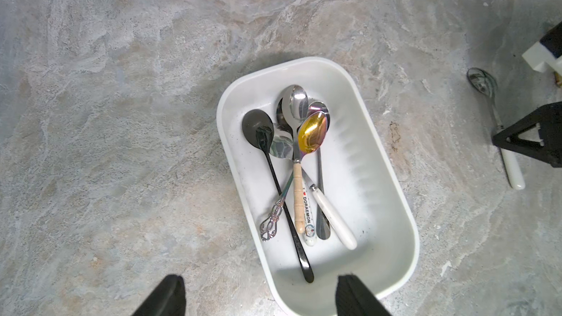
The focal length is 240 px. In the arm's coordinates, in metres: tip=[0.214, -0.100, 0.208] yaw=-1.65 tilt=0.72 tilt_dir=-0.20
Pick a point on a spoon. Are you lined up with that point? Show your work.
Spoon: pixel (256, 123)
Where the gripper would land if it went straight down: (245, 238)
Gap right in the picture ≈ 0.014 m
Gap up in the picture ≈ 0.130 m
Picture right, in the arm's axes = (cos(yaw), sin(yaw)) = (cos(-1.65), sin(-1.65)) = (-0.079, -0.997)
Picture up, in the arm's axes = (-sin(yaw), cos(yaw)) = (0.997, -0.079)
Move = gap right * picture right + gap up * picture up = 0.014 * (-0.079, -0.997) + 0.130 * (0.997, -0.079) = (0.129, -0.024) m
New position = tip + move = (0.214, -0.100) + (0.129, -0.024) = (0.343, -0.124) m
Length of the move = sqrt(0.129^2 + (-0.024)^2) = 0.131 m
Lined up (within 0.02 m)? 0.131 >= 0.02, so no
